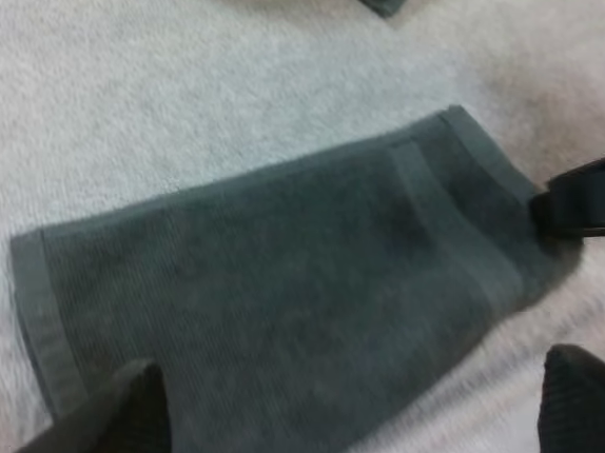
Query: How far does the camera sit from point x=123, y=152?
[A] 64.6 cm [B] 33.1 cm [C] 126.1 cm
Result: [B] 33.1 cm
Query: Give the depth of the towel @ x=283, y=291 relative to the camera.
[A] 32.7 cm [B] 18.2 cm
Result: [A] 32.7 cm
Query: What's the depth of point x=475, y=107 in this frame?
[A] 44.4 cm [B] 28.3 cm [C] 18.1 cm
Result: [A] 44.4 cm
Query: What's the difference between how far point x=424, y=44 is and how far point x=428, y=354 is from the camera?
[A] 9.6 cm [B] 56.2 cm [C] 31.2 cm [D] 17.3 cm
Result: [A] 9.6 cm
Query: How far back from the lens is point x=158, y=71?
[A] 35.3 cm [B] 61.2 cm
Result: [A] 35.3 cm
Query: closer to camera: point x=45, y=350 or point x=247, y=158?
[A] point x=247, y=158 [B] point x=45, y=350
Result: [B] point x=45, y=350
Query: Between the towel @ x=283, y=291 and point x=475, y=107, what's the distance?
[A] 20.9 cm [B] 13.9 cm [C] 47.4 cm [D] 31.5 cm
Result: [A] 20.9 cm
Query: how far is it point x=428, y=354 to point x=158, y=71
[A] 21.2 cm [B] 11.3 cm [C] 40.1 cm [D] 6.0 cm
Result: [A] 21.2 cm
